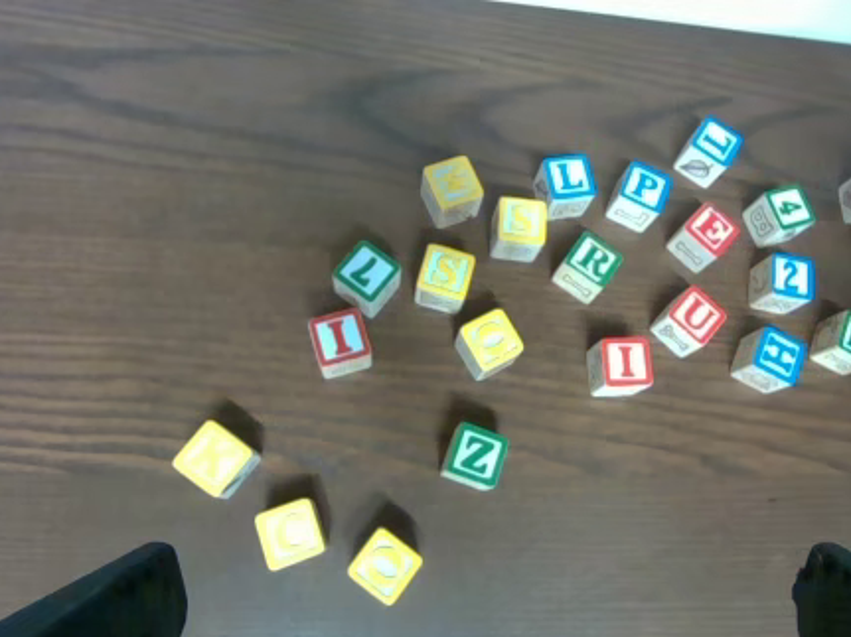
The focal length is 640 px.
If someone wants to set a spoon beside the yellow wooden cube at (289, 531) on the side opposite the gripper, which side, left or right, in the camera's view should they use?

left

If the photo is cropped starting at the lower edge, would the block at (386, 565) be removed before the blue-faced cube at (565, 188)?

yes

If the photo were a map with north at the top, would the block at (386, 565) be north of the blue-faced cube at (565, 188)?

no

If the image's left-right axis were reversed, which side of the yellow wooden cube at (289, 531) would the blue-faced cube at (565, 188) be on: right or left?

left

Which gripper side, right or left, should face away from the block at (386, 565) for a sideways push, as the camera sees it?

right

If this camera image were flipped horizontally once, which side of the blue-faced cube at (565, 188) would the block at (386, 565) be on: right or left?

right

